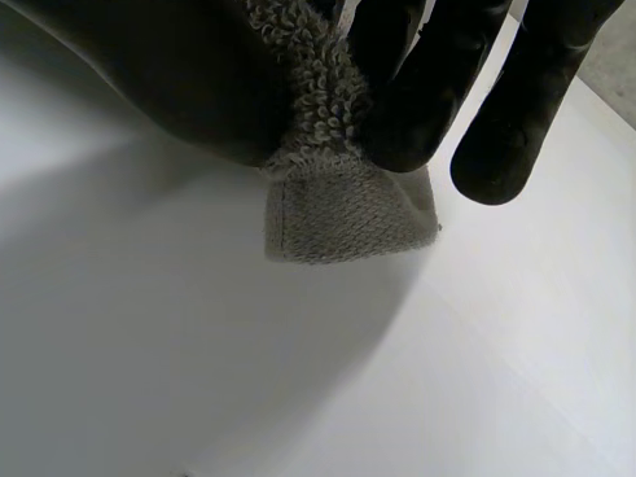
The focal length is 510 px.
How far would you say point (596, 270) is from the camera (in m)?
0.27

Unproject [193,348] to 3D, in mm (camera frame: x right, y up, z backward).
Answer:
(-30, -27, -127)

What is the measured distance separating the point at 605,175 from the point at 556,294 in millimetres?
213

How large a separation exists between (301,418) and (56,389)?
0.06m

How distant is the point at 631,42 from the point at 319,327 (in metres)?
0.61

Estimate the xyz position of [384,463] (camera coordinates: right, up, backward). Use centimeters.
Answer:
(1.7, -5.8, -13.6)

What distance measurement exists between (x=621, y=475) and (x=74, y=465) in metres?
0.18

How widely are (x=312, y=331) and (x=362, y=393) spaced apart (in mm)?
22

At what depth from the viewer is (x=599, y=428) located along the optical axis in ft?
0.64

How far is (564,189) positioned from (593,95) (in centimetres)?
35.6

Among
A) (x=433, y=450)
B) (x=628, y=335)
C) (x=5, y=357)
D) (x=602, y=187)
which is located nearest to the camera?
(x=5, y=357)

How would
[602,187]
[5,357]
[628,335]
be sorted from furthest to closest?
[602,187], [628,335], [5,357]

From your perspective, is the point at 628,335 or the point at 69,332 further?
the point at 628,335

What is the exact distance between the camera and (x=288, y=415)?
0.425ft

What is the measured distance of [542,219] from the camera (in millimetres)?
271

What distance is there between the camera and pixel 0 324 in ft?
0.36

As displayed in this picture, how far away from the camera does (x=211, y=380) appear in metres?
0.12

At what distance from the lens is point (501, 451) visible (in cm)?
16.0

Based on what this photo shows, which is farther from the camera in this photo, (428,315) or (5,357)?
(428,315)

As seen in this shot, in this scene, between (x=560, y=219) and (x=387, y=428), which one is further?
(x=560, y=219)

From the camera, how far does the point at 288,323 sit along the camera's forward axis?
0.14m

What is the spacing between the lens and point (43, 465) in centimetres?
10.0

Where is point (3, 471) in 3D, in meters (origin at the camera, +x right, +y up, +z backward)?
(-0.057, -0.042, -0.097)
